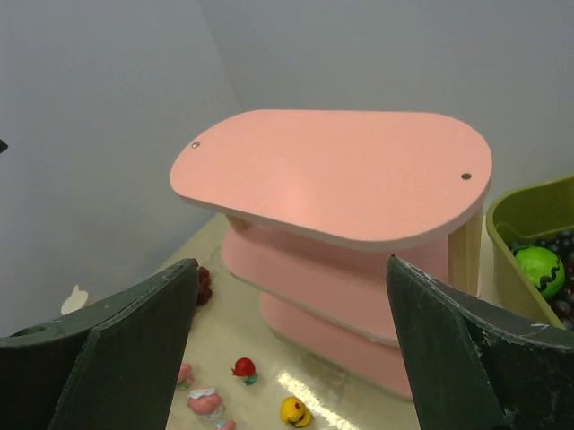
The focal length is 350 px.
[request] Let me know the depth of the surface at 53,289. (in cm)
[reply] roughly 76.9cm
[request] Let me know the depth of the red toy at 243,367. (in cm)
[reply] roughly 58.0cm
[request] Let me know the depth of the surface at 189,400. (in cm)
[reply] roughly 56.2cm
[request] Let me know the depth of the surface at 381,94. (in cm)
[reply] roughly 69.1cm
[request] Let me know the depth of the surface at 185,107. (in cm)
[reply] roughly 88.2cm
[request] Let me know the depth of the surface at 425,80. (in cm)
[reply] roughly 61.5cm
